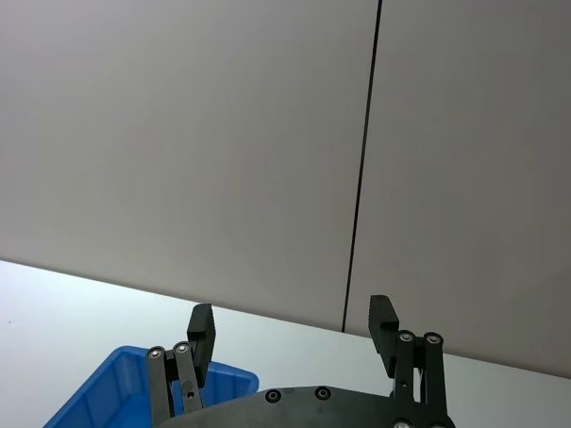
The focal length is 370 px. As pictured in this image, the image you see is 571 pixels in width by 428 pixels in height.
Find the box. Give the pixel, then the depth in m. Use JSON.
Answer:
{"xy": [123, 386], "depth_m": 0.434}

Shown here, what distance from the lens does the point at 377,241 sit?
0.51m

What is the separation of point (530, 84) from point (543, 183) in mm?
111

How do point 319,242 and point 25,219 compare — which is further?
point 25,219

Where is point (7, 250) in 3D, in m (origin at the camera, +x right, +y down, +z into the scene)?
(-0.560, 0.073, 0.733)

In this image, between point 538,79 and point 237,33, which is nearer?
point 538,79

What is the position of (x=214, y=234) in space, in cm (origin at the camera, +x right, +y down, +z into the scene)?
(-11.1, 3.2, 58.4)

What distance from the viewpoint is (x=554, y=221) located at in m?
0.43

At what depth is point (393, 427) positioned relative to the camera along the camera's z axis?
4.04 inches

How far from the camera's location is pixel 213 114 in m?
0.51

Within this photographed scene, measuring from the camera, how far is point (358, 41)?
428mm

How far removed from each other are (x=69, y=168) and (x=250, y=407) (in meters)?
0.63

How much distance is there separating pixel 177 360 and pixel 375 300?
0.09 meters

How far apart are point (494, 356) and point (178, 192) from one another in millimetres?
516

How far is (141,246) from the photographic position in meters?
0.64

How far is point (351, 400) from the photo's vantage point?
111mm

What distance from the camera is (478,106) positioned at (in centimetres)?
41.3

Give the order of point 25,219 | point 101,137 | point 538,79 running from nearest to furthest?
point 538,79, point 101,137, point 25,219
